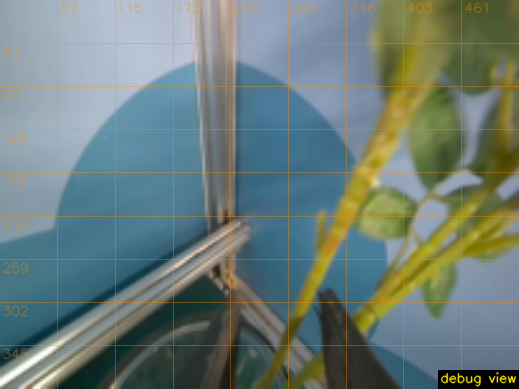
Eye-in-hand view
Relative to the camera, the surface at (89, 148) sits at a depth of 210 mm.
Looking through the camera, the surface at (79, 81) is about 186 mm away.
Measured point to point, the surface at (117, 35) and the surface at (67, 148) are 99 mm apart.
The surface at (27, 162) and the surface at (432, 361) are 389 mm apart.
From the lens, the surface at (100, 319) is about 263 mm away.
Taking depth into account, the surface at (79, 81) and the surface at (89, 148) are 53 mm apart.
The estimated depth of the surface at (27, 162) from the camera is 186 mm.
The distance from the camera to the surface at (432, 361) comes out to 203 mm.
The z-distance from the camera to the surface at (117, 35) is 188 mm.
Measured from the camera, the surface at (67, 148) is 198 mm away.
